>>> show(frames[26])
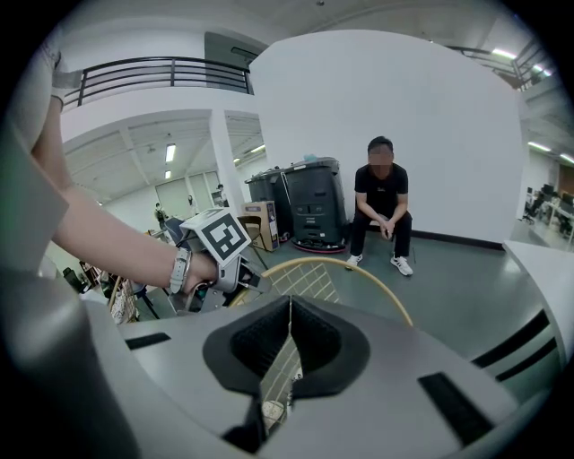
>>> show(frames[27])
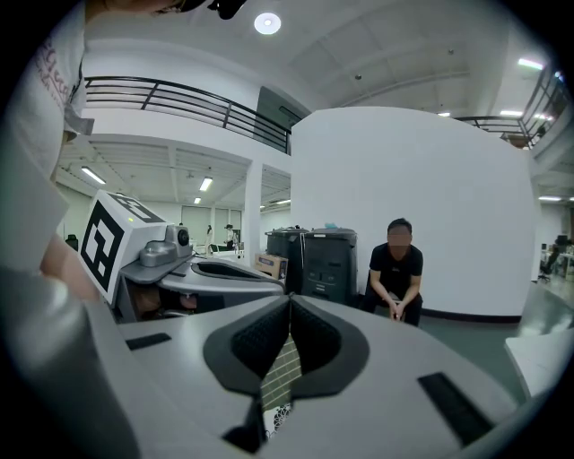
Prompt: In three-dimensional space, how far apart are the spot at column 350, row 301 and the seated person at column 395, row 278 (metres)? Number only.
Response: 0.58

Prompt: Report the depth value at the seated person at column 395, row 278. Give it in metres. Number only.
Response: 1.00

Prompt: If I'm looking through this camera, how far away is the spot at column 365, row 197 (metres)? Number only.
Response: 1.82

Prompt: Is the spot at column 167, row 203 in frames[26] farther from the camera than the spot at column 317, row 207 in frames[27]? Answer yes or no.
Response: Yes

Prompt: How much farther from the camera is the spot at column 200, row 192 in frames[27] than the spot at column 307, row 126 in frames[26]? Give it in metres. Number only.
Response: 2.52

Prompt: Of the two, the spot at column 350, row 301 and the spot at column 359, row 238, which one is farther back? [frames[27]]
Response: spot at column 359, row 238

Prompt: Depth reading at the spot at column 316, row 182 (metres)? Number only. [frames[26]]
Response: 1.32

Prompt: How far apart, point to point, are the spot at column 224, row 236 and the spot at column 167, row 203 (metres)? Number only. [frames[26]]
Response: 5.53

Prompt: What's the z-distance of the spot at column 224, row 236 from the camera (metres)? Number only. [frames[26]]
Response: 0.18

